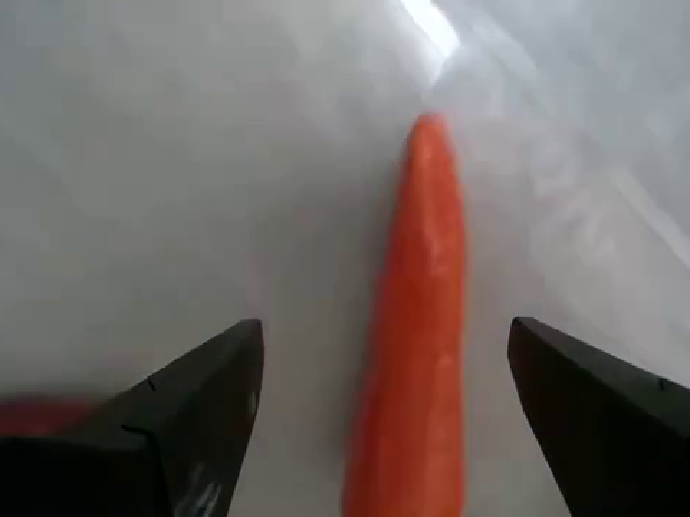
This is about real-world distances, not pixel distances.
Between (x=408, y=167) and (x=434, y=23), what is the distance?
1.87 inches

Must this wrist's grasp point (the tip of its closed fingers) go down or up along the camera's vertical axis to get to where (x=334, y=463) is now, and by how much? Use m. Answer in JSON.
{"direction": "down", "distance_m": 0.069}

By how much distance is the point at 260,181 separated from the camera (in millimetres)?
169

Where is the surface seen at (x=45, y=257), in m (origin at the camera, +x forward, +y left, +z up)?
(0.180, 0.118, 0.000)

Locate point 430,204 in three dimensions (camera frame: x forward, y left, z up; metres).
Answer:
(0.156, -0.029, 0.018)

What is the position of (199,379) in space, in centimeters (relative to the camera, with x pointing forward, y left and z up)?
(7.3, 2.3, -1.9)

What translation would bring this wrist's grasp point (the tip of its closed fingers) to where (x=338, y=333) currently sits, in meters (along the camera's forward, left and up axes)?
(0.074, 0.012, -0.011)

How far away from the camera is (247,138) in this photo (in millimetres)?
165

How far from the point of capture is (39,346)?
190 millimetres

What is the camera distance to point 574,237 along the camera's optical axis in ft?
0.557

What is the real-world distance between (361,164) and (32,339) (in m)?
0.153

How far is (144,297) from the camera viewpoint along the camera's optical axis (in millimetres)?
182

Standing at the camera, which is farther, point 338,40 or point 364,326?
point 364,326

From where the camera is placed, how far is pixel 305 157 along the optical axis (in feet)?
0.545

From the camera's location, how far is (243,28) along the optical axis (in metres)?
0.156

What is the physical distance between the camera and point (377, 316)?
0.174 metres

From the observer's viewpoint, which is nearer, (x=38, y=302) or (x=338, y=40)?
(x=338, y=40)

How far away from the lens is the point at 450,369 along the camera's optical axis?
16.3 centimetres

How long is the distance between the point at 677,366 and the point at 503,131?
11.6 centimetres

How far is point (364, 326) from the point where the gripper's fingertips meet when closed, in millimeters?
73

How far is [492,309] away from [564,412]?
0.316ft

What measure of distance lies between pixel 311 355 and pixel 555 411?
0.372ft

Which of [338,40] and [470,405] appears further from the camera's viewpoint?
[470,405]

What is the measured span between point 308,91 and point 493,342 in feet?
0.383

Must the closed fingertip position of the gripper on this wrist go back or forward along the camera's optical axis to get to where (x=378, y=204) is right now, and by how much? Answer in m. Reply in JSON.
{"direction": "forward", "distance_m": 0.060}
